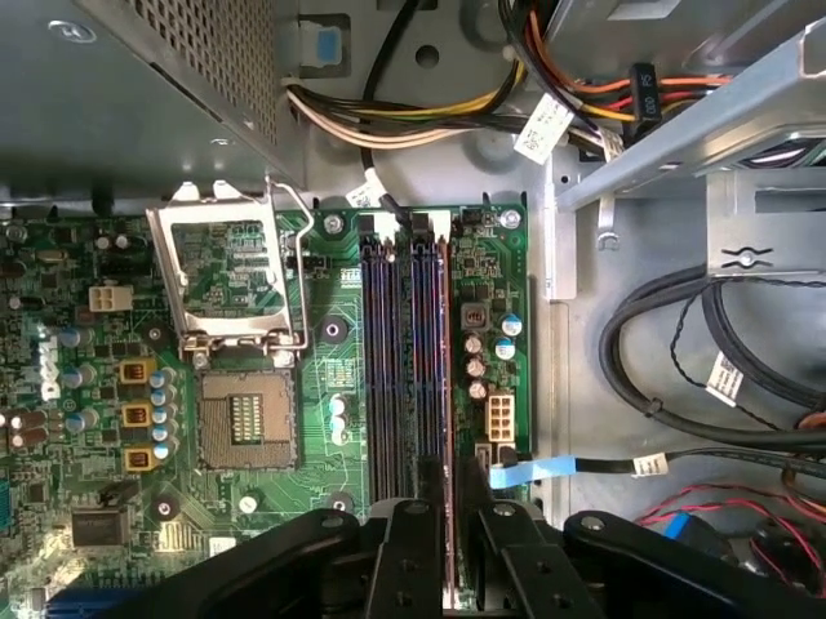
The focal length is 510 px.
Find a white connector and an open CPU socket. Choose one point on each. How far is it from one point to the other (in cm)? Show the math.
White connector: pixel (500, 415), depth ≈ 20.2 cm
Open CPU socket: pixel (247, 413), depth ≈ 21.3 cm
Offset in the image plane ≈ 10.4 cm
Depth offset = 21.3 - 20.2 = 1.1 cm
Total distance = sqrt(offset in the image plane^2 + depth offset^2) = sqrt(10.4^2 + 1.1^2) = 10.5 cm
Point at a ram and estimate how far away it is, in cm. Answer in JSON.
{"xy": [448, 388], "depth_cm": 19.4}
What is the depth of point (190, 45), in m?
0.110
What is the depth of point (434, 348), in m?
0.205
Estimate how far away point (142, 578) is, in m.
0.219
